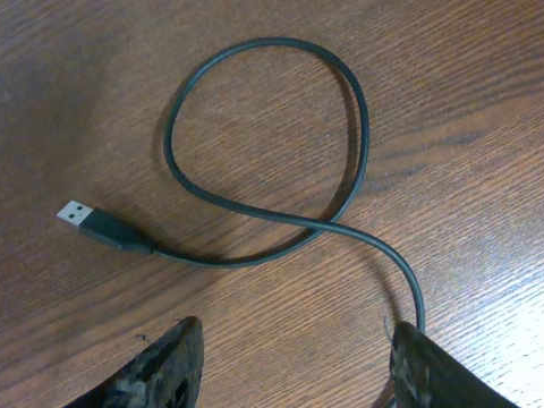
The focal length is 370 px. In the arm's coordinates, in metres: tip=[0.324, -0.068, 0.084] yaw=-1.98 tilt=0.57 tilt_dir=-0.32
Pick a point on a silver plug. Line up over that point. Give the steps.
Silver plug: at (83, 215)
Spot straight below the gripper: (311, 296)
Gap right in the image ≈ -0.123 m
Gap up in the image ≈ 0.039 m
Image right, in the arm's axes = (cos(yaw), sin(yaw)) = (cos(-1.98), sin(-1.98)) = (-0.398, -0.917)
Image up, in the arm's axes = (-sin(yaw), cos(yaw)) = (0.917, -0.398)
Move = gap right × image right + gap up × image up = -0.123 × (-0.398, -0.917) + 0.039 × (0.917, -0.398) = (0.085, 0.097) m
Goal = tip + move = (0.324, -0.068) + (0.085, 0.097) = (0.409, 0.029) m
Length of the move = √(0.085² + 0.097²) = 0.129 m
Lined up to begin with (within 0.02 m)? 0.129 ≥ 0.02, so no
